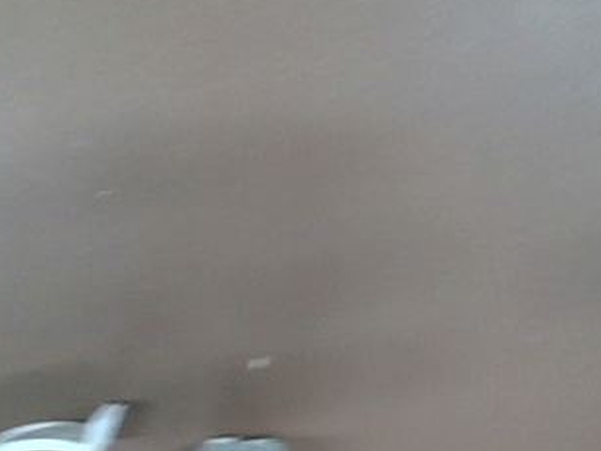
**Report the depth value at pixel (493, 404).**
351 millimeters

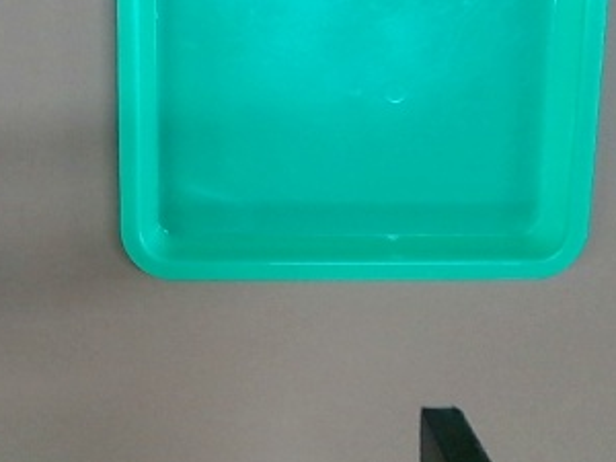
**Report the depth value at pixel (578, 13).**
555 millimeters

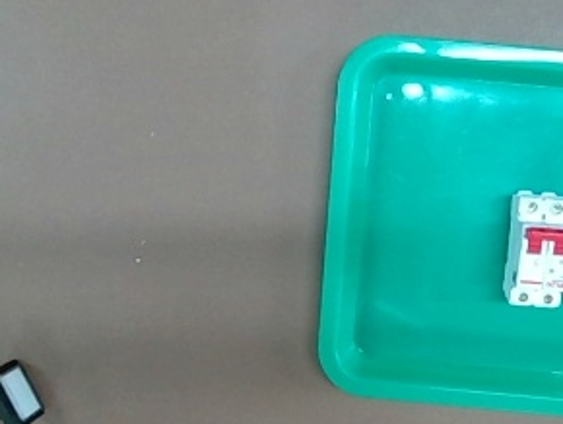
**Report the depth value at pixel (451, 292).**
562 millimeters

